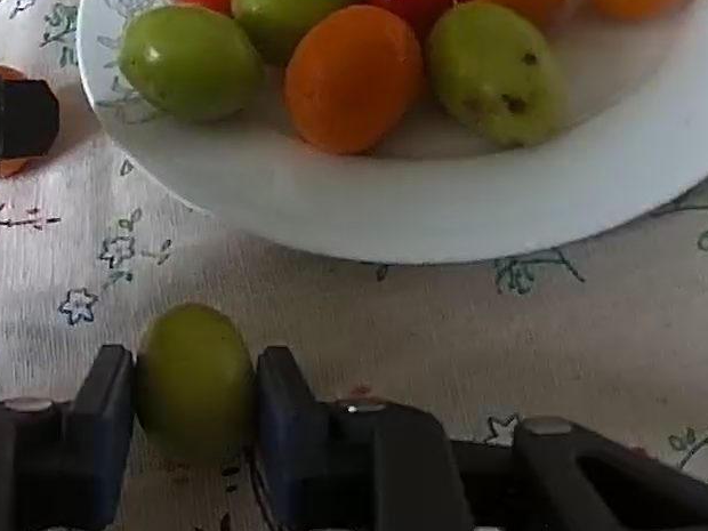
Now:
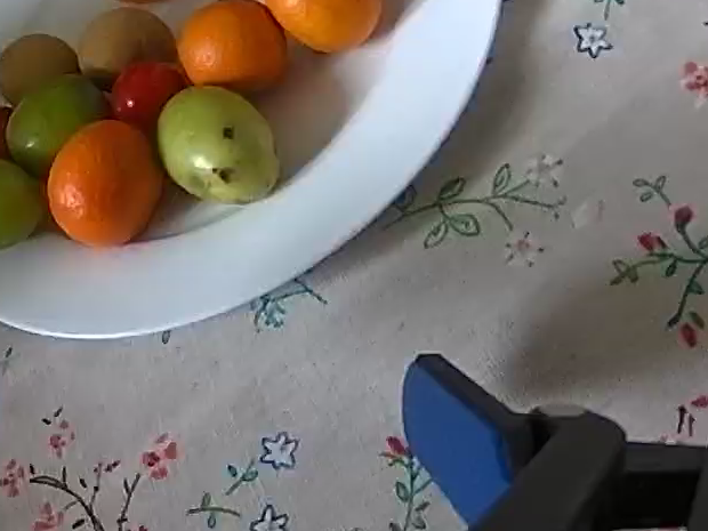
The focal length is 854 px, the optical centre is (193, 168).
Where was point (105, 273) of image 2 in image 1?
[320, 180]
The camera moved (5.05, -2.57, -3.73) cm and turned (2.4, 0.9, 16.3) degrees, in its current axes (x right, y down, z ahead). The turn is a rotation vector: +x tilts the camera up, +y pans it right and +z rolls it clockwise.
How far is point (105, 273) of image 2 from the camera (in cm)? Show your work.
In image 1: (320, 180)
Lens distortion: small
With the camera's turn undone = (320, 180) rotated by (-2.4, -0.9, -16.3) degrees = (310, 181)
Disparity in x = 310 - 105 = 205 px
Pixels from centre = 310 - 193 = 117 px
Depth = (focal length × move right - pixels from centre × move ahead) / disparity = (854 × 5.05 - 117 × (-3.73)) / 205 = (4312.7 - (-436.41)) / 205 = 4749.11 / 205 = 23.2 cm
